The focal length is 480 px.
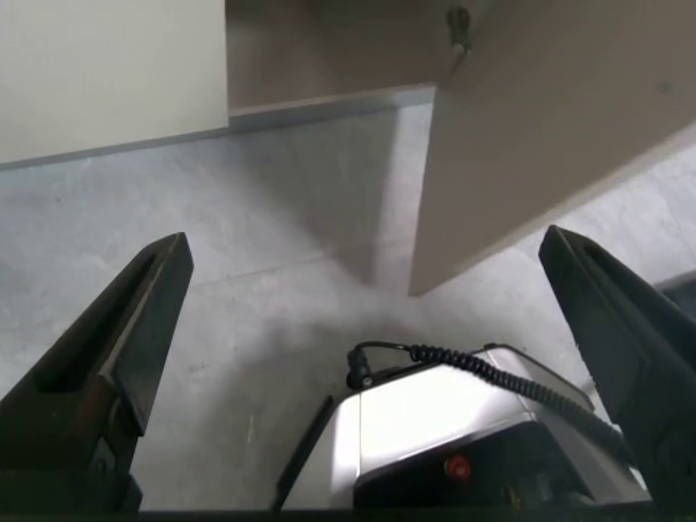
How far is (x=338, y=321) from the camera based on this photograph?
2.640 feet

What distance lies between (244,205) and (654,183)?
90.5 cm

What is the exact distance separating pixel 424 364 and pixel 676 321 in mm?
488

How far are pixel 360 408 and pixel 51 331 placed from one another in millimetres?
493

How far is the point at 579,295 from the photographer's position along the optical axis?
11.7cm

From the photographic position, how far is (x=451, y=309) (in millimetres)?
867

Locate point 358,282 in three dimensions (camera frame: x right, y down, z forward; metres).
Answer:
(0.018, 0.038, 0.832)

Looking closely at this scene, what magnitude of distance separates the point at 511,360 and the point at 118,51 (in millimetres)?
591

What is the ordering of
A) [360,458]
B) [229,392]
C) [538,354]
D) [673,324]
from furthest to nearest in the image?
[538,354] → [229,392] → [360,458] → [673,324]

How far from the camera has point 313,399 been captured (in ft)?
2.481

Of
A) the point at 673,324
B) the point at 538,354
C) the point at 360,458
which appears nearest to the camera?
the point at 673,324

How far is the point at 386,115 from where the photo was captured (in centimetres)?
92.4

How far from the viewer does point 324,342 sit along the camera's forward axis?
2.586 feet

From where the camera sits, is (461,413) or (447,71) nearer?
(461,413)

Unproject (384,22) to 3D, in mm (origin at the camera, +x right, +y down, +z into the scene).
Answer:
(63, -410, 814)

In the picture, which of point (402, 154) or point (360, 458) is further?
point (402, 154)

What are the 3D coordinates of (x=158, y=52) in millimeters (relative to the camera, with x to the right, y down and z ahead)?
(-218, -239, 536)

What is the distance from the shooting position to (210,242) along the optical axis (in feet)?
2.578

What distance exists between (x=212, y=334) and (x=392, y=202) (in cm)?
40.1

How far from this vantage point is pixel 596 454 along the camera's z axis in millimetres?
556

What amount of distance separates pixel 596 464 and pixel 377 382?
271 mm

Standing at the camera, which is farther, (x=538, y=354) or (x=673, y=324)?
(x=538, y=354)

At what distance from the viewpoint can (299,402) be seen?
2.474 feet
